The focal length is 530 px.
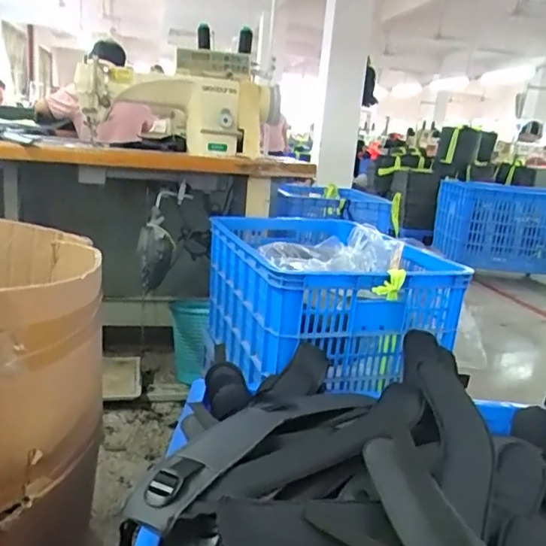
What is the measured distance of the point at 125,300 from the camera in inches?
71.03

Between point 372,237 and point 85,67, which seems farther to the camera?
point 85,67

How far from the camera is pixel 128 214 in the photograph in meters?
1.759

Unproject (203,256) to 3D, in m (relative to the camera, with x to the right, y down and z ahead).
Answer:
(-0.245, -0.057, 1.879)

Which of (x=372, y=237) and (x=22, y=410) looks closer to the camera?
(x=22, y=410)

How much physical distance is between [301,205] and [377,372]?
1016 mm

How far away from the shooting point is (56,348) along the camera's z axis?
0.674m

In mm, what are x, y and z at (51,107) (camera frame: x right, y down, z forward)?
(-1031, -768, 2479)

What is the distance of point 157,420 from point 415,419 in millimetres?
972

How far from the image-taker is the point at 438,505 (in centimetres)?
54.5

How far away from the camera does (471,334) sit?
170.6 centimetres

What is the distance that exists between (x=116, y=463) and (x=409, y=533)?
973 mm

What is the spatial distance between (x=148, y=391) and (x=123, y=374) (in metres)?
0.095

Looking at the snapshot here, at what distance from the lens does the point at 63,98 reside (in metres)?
2.539

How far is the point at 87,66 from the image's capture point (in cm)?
142.9

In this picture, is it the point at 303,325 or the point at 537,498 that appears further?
the point at 303,325

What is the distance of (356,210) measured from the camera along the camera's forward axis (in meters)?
2.018

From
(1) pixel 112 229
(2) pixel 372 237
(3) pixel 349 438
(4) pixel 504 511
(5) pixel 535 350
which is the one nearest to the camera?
(4) pixel 504 511

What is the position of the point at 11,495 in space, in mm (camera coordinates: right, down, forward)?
(-311, 265, 633)

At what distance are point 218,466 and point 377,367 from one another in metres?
0.515

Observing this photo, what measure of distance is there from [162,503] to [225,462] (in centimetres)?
8.6

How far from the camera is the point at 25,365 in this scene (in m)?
0.625

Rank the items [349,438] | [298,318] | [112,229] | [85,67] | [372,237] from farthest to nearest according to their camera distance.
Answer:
[112,229], [85,67], [372,237], [298,318], [349,438]
